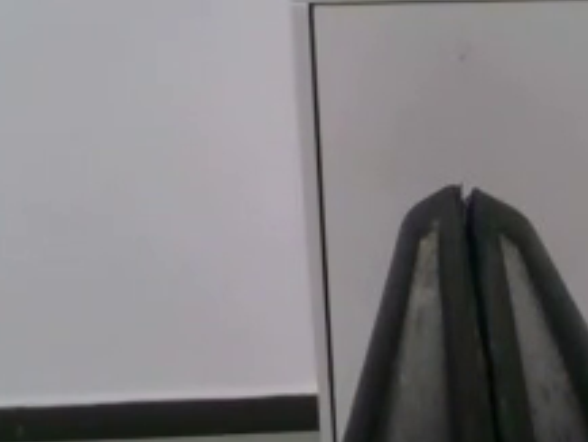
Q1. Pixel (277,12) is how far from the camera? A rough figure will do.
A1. Maybe 79 cm.

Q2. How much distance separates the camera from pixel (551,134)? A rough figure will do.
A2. Roughly 54 cm.

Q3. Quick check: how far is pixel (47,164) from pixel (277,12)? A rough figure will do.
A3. It comes to 30 cm.

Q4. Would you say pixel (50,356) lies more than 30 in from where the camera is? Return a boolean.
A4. True

